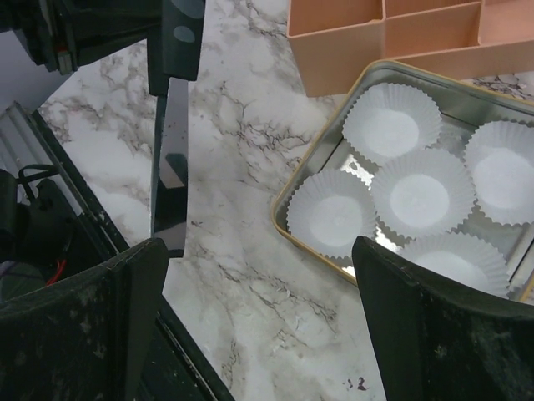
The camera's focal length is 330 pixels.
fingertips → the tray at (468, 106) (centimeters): 24
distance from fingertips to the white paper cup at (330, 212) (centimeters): 17
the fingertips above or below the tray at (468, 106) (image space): below
